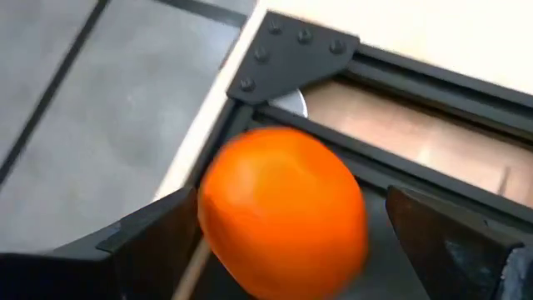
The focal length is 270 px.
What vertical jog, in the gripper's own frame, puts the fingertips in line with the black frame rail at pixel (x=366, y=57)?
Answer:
5.1 cm up
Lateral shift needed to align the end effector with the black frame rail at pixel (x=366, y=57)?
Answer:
4.6 cm to the right
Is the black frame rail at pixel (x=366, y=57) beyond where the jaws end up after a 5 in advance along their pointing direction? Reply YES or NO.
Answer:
NO
